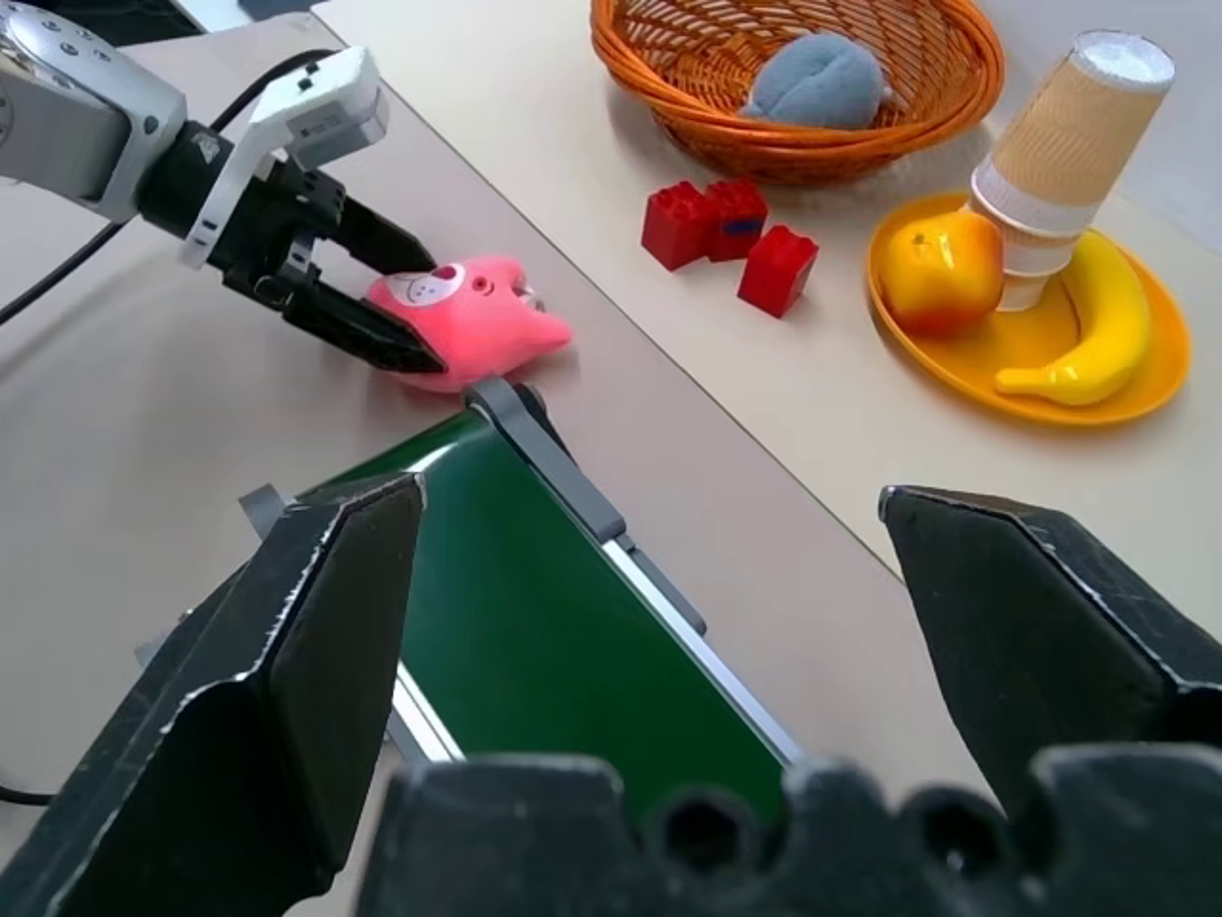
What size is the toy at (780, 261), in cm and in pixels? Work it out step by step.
True size ~ 4.5 cm
Edge pixels: (758, 306), (794, 234)
Apparent size = sqrt((794 - 758)**2 + (306 - 234)**2) = 80 px
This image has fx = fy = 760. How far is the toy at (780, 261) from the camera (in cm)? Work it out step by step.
Distance from the camera = focal length * true size / apparent size = 760 * 4.5 / 80 = 42.8 cm
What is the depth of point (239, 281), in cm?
32.3
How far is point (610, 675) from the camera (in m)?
0.253
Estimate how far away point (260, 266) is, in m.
0.320
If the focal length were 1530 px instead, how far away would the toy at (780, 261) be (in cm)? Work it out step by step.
Distance from the camera = focal length * true size / apparent size = 1530 * 4.5 / 80 = 86.1 cm
